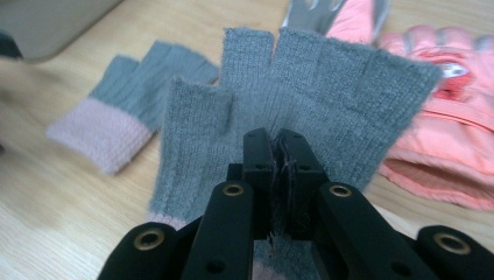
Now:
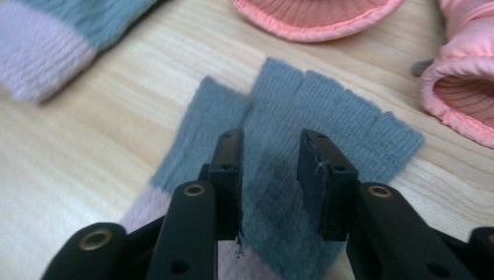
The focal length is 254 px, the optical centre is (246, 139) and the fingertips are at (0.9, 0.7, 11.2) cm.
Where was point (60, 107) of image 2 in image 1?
[127, 176]
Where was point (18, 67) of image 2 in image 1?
[104, 151]
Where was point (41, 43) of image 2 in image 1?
[117, 132]
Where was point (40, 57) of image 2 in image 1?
[118, 142]
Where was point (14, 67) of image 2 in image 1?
[102, 151]
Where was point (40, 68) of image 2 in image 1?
[118, 150]
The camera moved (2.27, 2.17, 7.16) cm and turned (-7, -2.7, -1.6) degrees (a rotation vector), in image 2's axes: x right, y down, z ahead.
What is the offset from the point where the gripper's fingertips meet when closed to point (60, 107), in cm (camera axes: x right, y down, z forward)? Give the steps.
Same point in image 1: (127, 176)
Lens distortion: small
Without the rotation = (127, 176) rotated by (7, 2.7, 1.6) degrees = (142, 141)
Parallax in x = 142 − 60 = 82 px
Pixels from centre = 142 − 246 = -104 px
Depth = (focal length × move right − pixels from centre × move ahead) ÷ parallax = (254 × 2.27 − (-104) × 7.16) ÷ 82 = (576.58 − (-744.64)) ÷ 82 = 1321.22 ÷ 82 = 16.1 cm
Right of the camera ≈ -12.0 cm
Down from the camera ≈ -2.0 cm
From the fingertips = (right, down, depth) − fingertips = (-12.0, -2.0, 16.1) − (0.9, 0.7, 11.2) = (-12.9, -2.7, 4.9) cm
If I closed now, would that point be between the fingertips? no
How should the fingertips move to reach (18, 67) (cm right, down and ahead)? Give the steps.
Same point in image 1: (104, 151)
Lens distortion: small
Without the rotation = (104, 151) rotated by (7, 2.7, 1.6) degrees = (119, 116)
Parallax in x = 119 − 18 = 101 px
Pixels from centre = 119 − 246 = -127 px
Depth = (focal length × move right − pixels from centre × move ahead) ÷ parallax = (254 × 2.27 − (-127) × 7.16) ÷ 101 = (576.58 − (-909.32)) ÷ 101 = 1485.9 ÷ 101 = 14.7 cm
Right of the camera ≈ -13.3 cm
Down from the camera ≈ -4.3 cm
From the fingertips = (right, down, depth) − fingertips = (-13.3, -4.3, 14.7) − (0.9, 0.7, 11.2) = (-14.2, -5.0, 3.5) cm
If I closed now, would that point be between the fingertips? no
